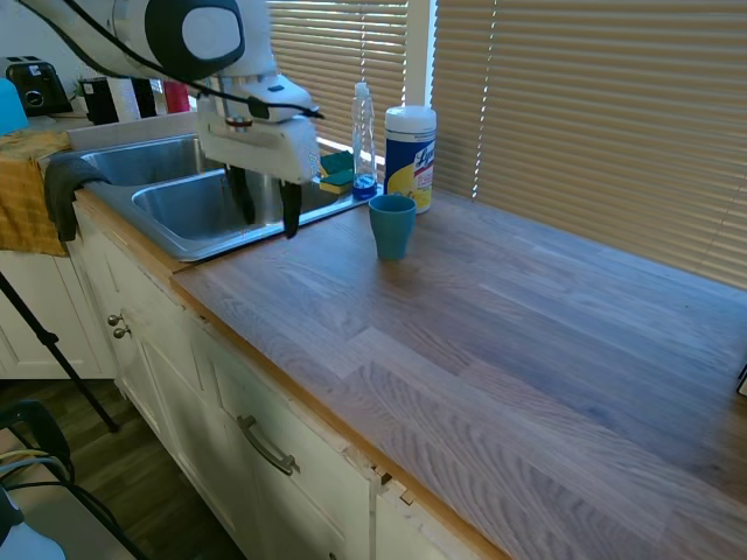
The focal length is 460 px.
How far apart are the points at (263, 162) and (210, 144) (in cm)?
10.3
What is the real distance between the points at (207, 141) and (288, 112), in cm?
17.7
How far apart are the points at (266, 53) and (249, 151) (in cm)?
12.2
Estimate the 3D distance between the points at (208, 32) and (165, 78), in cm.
6.9
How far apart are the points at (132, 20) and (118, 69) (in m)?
0.078
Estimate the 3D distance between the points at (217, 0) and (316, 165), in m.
0.199
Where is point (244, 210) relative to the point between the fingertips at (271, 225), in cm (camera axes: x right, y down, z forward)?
-4.0, -2.3, 0.1
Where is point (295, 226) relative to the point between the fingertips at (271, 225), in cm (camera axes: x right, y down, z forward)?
4.1, 0.5, -2.8
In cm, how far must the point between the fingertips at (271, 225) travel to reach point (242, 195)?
6.0
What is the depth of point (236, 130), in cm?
60.2
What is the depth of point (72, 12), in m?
0.458
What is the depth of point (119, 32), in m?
0.444
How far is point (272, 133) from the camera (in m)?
0.561
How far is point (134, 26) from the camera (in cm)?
43.0
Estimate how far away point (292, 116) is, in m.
0.538
